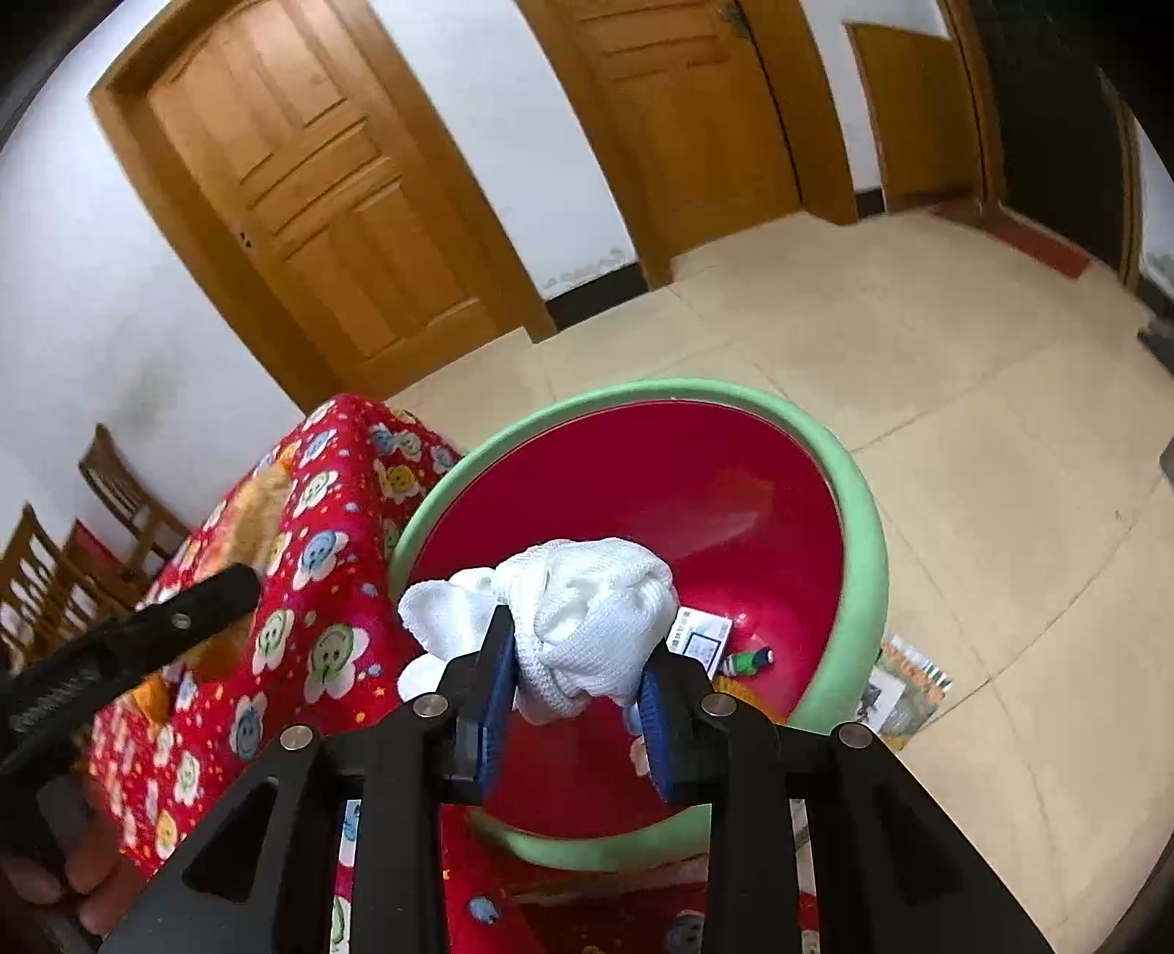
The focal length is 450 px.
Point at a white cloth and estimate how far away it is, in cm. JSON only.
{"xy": [593, 607], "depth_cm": 8.3}
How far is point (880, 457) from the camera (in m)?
0.72
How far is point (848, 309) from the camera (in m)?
1.02
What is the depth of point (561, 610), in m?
0.08
